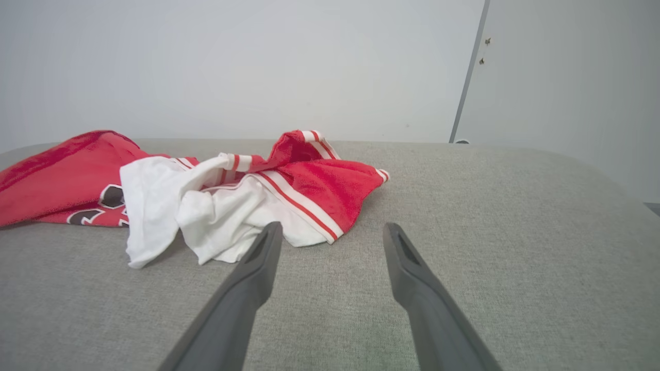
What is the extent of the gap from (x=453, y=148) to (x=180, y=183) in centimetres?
36.1

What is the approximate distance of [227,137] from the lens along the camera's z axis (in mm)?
644

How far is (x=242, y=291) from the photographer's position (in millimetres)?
75

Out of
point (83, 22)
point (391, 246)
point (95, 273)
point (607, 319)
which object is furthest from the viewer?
point (83, 22)

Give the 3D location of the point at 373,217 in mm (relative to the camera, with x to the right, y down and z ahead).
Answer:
(41, 12, 244)

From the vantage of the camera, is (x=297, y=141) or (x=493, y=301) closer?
(x=493, y=301)

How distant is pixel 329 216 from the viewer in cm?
21.9

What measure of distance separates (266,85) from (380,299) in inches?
21.27

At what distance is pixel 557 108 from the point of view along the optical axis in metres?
0.57

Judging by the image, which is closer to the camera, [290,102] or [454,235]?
[454,235]

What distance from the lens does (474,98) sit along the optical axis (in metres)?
0.58

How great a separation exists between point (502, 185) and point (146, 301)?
0.36 m

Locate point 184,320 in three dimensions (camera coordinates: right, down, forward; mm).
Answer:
(-101, 81, 174)

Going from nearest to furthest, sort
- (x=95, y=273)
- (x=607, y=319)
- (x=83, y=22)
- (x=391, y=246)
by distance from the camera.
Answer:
(x=391, y=246) → (x=607, y=319) → (x=95, y=273) → (x=83, y=22)

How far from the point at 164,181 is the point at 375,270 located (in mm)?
201

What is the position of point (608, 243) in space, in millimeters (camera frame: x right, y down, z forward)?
(252, 36, 219)

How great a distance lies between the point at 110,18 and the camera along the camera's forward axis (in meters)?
0.51

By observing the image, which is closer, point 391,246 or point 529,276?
point 391,246

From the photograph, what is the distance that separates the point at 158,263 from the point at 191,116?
0.53m

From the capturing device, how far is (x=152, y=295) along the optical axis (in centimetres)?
18.8

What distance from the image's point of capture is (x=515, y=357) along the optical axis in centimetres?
14.8

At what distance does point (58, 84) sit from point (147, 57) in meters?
0.28

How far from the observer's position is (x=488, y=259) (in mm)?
204
